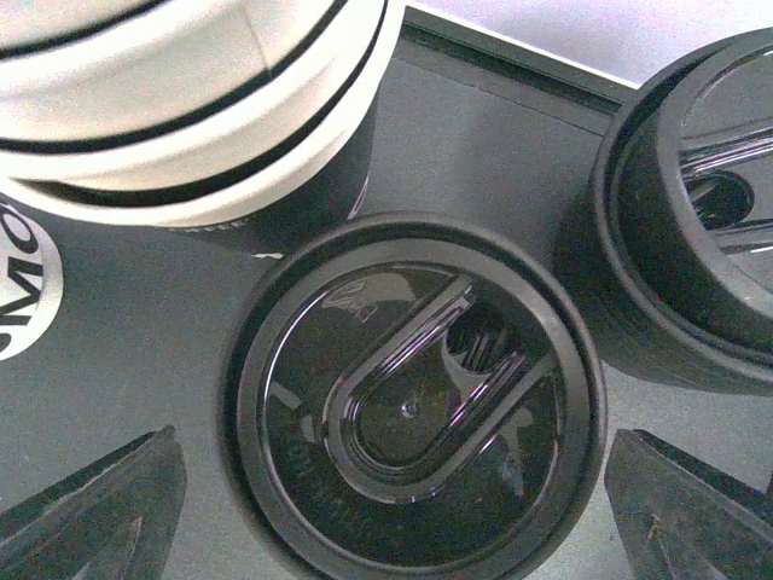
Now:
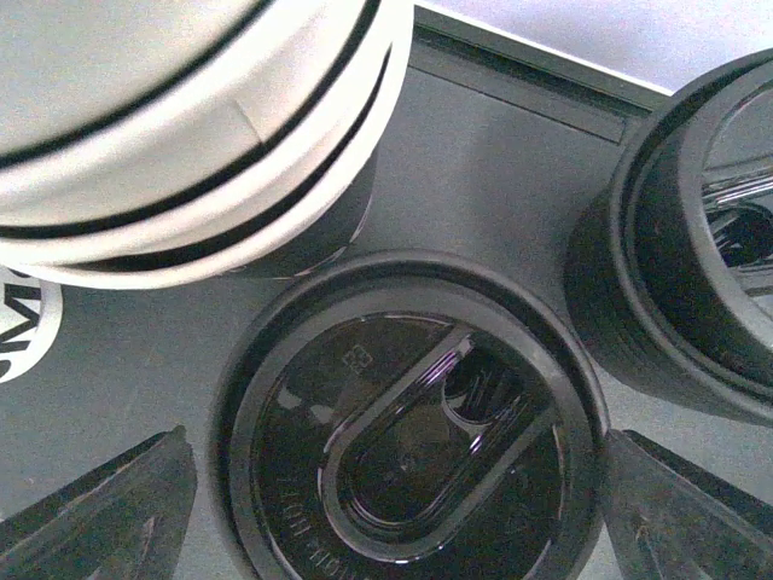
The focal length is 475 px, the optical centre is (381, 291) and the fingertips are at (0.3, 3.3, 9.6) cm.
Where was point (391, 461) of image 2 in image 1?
[394, 408]
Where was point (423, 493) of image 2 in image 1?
[424, 439]
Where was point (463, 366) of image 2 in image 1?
[464, 324]
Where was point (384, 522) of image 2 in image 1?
[387, 467]
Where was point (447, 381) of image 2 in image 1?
[448, 335]
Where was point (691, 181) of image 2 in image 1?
[669, 148]
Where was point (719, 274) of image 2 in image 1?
[696, 234]
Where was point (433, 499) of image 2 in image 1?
[434, 445]
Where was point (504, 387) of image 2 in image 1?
[503, 341]
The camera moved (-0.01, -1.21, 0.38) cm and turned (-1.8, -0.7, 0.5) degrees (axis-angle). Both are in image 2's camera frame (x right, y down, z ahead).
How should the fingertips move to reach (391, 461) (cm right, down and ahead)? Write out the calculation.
In image 1: (394, 408)
Lens distortion: small
With the camera's turn undone = (394, 408) rotated by (1.8, 0.7, -0.5) degrees = (401, 392)
Shift in y = 392 - 461 = -69 px
Pixels from centre = 392 - 291 = 101 px
Depth = (focal length * move down - pixels from centre * move ahead) / shift = (475 * (-1.21) - 101 * 0.38) / (-69) = (-574.75 - 38.38) / (-69) = -613.13 / (-69) = 8.9 cm
Right of the camera = (x - centre x) * depth / focal length = (391 - 381) * 8.9 / 475 = 0.2 cm
Down from the camera = (y - centre y) * depth / focal length = (461 - 291) * 8.9 / 475 = 3.2 cm
From the fingertips = (right, down, depth) - fingertips = (0.2, 3.2, 8.9) - (0.3, 3.3, 9.6) = (-0.1, -0.1, -0.7) cm
Between the fingers? yes
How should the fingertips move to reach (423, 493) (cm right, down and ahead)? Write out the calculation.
In image 1: (424, 439)
Lens distortion: small
With the camera's turn undone = (424, 439) rotated by (1.8, 0.7, -0.5) degrees = (431, 423)
Shift in y = 423 - 493 = -70 px
Pixels from centre = 423 - 291 = 132 px
Depth = (focal length * move down - pixels from centre * move ahead) / shift = (475 * (-1.21) - 132 * 0.38) / (-70) = (-574.75 - 50.16) / (-70) = -624.91 / (-70) = 8.9 cm
Right of the camera = (x - centre x) * depth / focal length = (423 - 381) * 8.9 / 475 = 0.8 cm
Down from the camera = (y - centre y) * depth / focal length = (493 - 291) * 8.9 / 475 = 3.8 cm
From the fingertips = (right, down, depth) - fingertips = (0.8, 3.8, 8.9) - (0.3, 3.3, 9.6) = (0.5, 0.5, -0.7) cm
Between the fingers? yes
